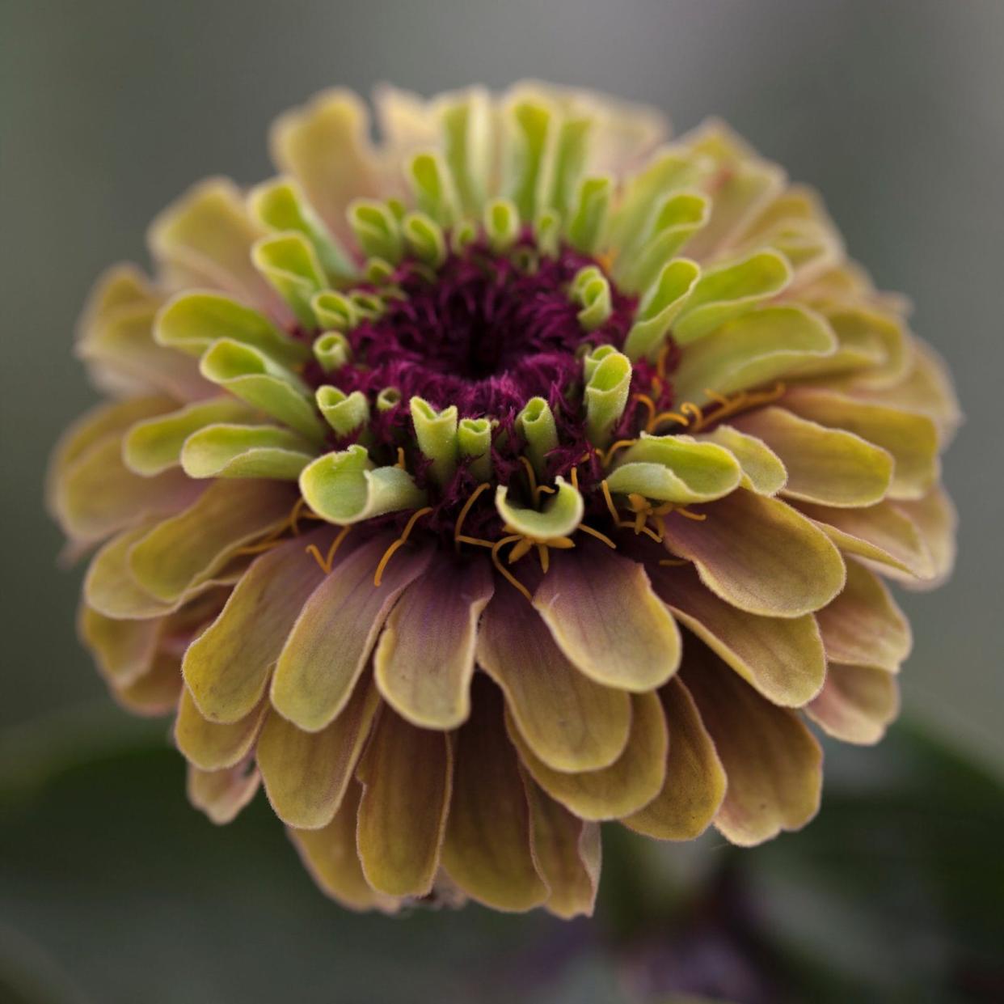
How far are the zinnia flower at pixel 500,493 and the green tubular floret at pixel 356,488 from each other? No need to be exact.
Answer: 1 centimetre
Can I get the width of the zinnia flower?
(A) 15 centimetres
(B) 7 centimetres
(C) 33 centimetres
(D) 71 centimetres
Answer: (B)
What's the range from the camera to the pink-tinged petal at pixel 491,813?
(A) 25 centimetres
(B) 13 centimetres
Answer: (B)
